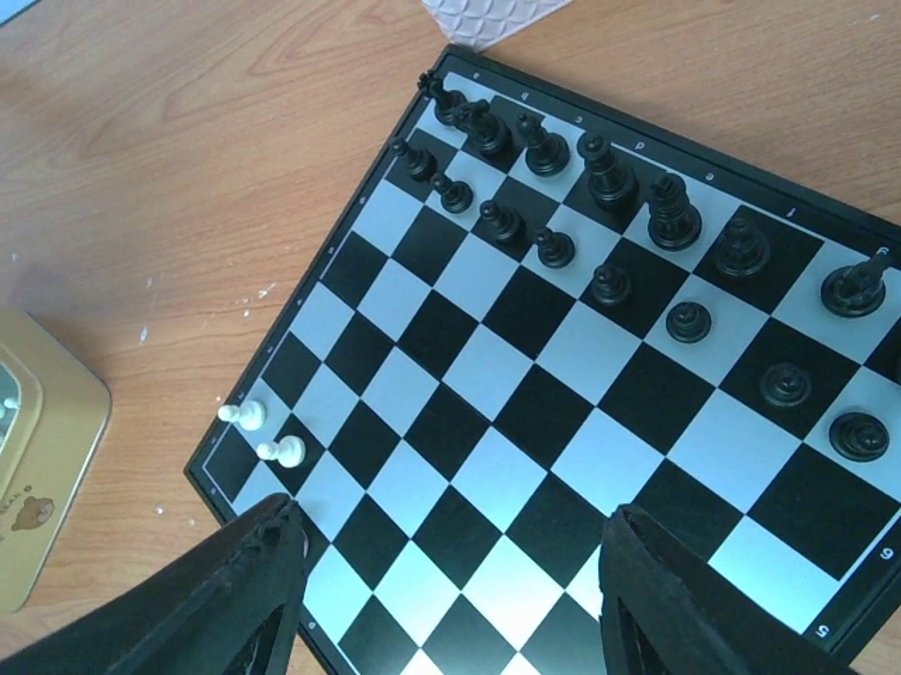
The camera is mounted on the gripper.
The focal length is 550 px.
Horizontally, the cream-white pawn @ 248,415 is offset from the gripper to the left.
Seen from the camera, the board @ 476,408 lies at a depth of 9.5 inches.
In the left-right direction, the board is displaced from the claw by 0.3 inches right.
The cream-white pawn @ 248,415 sits 11.5 inches from the camera.
